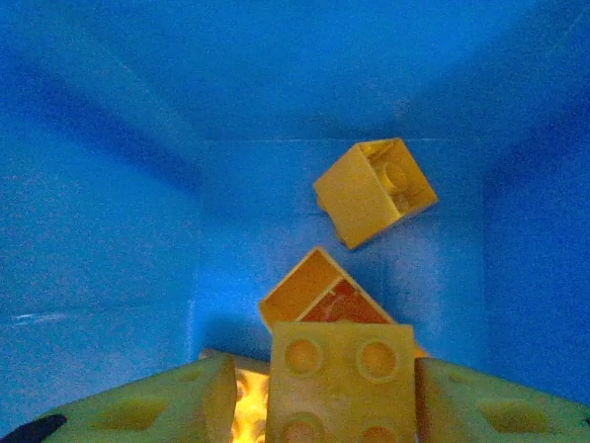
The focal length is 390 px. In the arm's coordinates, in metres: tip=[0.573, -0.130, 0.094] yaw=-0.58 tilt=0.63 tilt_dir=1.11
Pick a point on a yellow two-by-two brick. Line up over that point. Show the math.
Yellow two-by-two brick: pixel (341, 400)
Spot straight below the gripper: (321, 378)
Error right in the image ≈ 0.005 m
Error up in the image ≈ -0.003 m
Image right, in the arm's axes = (cos(yaw), sin(yaw)) = (cos(-0.58), sin(-0.58)) = (0.836, -0.548)
Image up, in the arm's axes = (-sin(yaw), cos(yaw)) = (0.548, 0.836)
Move = error right * image right + error up * image up = 0.005 * (0.836, -0.548) + (-0.003) * (0.548, 0.836) = (0.003, -0.005) m
Target = tip + move = (0.573, -0.130) + (0.003, -0.005) = (0.576, -0.135) m
Length of the move = sqrt(0.003^2 + (-0.005)^2) = 0.006 m
Lined up before moving (within 0.02 m)? 0.006 < 0.02, so yes
